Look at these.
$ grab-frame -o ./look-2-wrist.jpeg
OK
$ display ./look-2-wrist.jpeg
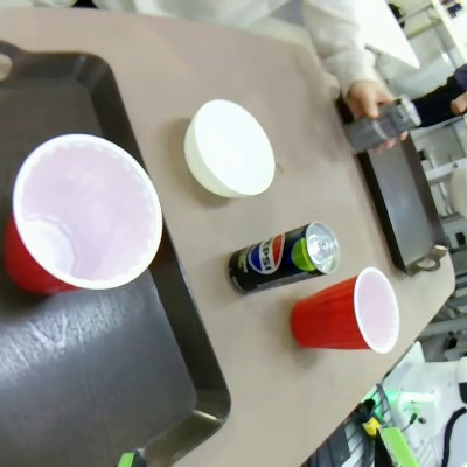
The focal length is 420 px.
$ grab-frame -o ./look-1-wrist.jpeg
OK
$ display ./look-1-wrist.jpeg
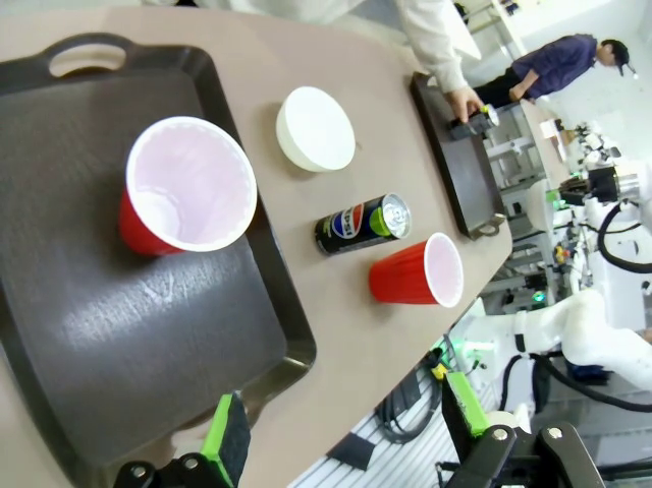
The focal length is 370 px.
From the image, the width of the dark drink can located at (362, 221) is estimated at 4.8 cm.
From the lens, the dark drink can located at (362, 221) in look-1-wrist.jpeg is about 41.0 cm away.
